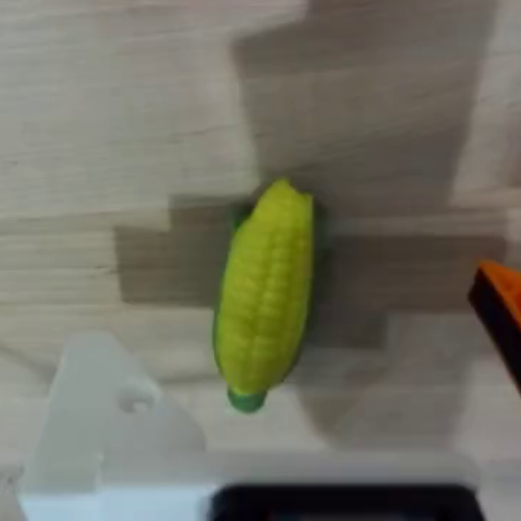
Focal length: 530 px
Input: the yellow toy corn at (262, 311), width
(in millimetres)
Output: 31 mm
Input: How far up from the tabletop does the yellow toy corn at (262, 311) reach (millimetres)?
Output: 36 mm
